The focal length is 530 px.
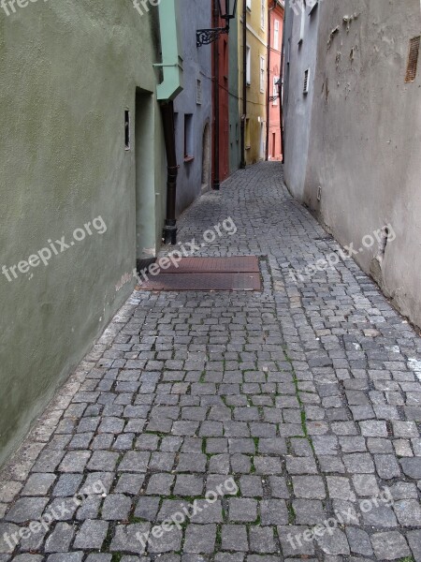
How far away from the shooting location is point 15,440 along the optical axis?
323cm

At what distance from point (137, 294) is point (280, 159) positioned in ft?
94.9

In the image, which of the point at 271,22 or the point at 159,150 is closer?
the point at 159,150

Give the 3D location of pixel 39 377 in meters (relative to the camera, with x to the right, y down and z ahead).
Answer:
(-1.16, 0.66, 3.58)

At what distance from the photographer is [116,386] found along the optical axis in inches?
160

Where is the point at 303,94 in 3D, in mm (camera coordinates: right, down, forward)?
(2199, -4410, 12422)

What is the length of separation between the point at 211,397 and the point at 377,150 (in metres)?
3.89

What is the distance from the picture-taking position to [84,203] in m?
4.25

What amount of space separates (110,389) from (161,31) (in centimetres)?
483

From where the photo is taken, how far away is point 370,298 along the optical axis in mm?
5883

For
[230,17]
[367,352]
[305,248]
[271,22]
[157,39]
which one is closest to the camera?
[367,352]

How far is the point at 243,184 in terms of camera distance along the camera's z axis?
17094 mm

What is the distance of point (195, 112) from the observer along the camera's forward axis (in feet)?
39.7

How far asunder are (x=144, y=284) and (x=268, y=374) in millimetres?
2725

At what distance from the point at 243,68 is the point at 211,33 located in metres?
11.6

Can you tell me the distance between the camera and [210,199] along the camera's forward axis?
531 inches

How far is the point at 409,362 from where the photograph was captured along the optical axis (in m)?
4.33

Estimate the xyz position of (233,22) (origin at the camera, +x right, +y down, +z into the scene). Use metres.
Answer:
(0.84, -9.52, 19.34)

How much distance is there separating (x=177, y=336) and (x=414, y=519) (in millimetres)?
2739

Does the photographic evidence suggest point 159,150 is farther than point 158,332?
Yes

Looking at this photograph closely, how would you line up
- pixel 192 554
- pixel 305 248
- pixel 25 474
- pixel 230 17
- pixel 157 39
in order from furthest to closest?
pixel 230 17, pixel 305 248, pixel 157 39, pixel 25 474, pixel 192 554

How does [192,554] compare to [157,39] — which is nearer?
[192,554]

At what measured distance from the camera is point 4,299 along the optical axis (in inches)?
117
